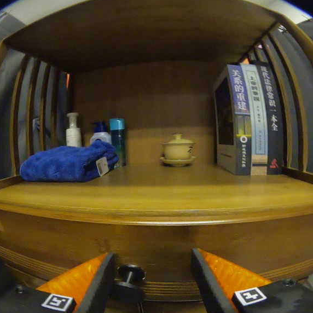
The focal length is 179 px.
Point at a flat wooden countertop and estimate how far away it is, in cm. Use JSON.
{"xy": [157, 195], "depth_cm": 20.2}
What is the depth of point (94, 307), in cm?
7.3
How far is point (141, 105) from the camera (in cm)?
50.4
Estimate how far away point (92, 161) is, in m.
0.311
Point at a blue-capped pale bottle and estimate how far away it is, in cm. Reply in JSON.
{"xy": [100, 134], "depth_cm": 47.3}
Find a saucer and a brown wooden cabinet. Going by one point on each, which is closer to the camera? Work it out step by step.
Saucer: at (177, 163), depth ≈ 41.8 cm
Brown wooden cabinet: at (42, 236), depth ≈ 16.3 cm
Depths: 16.3 < 41.8
Closer: brown wooden cabinet
